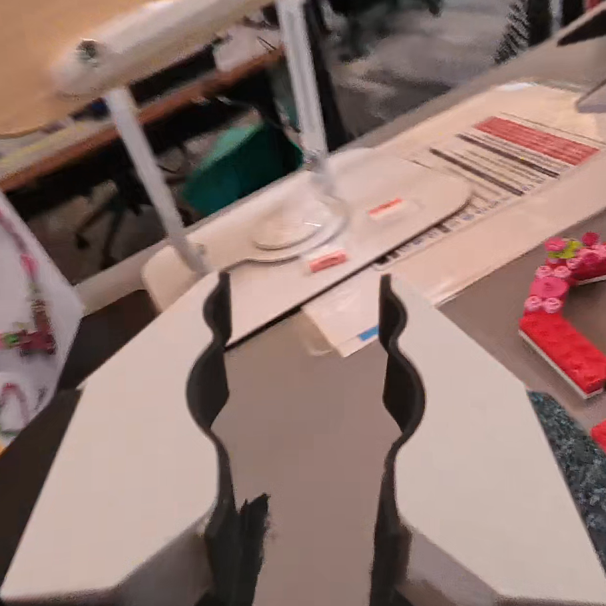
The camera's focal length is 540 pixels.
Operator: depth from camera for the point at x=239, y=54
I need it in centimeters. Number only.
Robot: 154.7
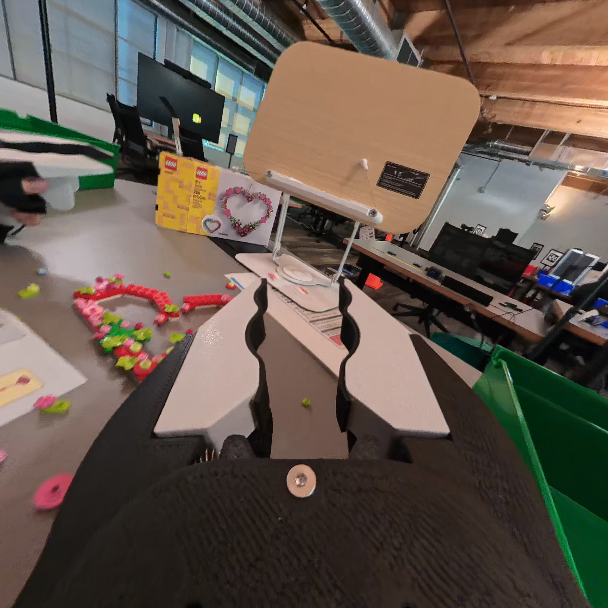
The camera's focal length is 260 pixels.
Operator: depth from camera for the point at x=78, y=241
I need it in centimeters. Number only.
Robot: 37.3
